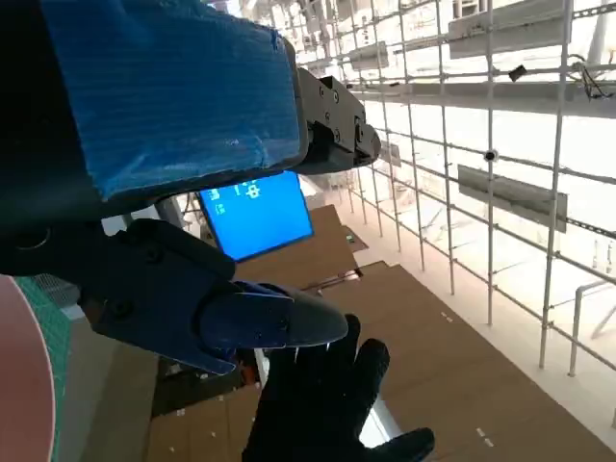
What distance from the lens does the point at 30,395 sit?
0.892 ft
